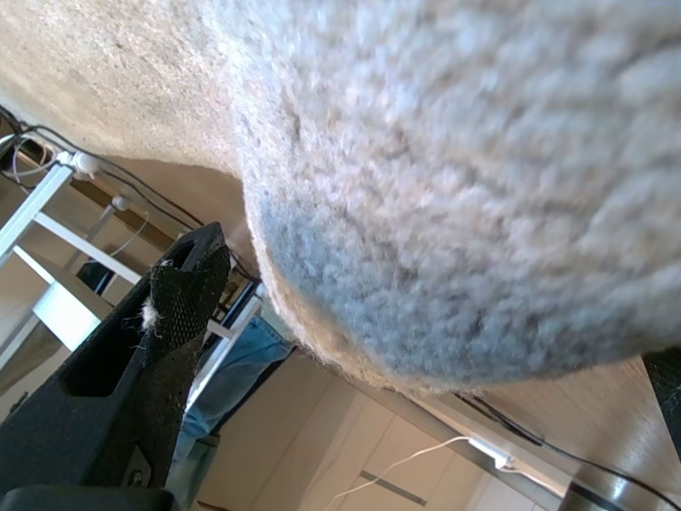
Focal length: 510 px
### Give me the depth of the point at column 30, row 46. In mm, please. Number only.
471

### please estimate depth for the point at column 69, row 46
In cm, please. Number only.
38.0

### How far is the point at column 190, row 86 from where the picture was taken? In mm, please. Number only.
298

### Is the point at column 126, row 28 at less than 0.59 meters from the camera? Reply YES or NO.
YES

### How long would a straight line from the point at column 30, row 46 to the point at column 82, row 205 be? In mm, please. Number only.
2190

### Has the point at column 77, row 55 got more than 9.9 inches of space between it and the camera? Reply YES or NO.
YES

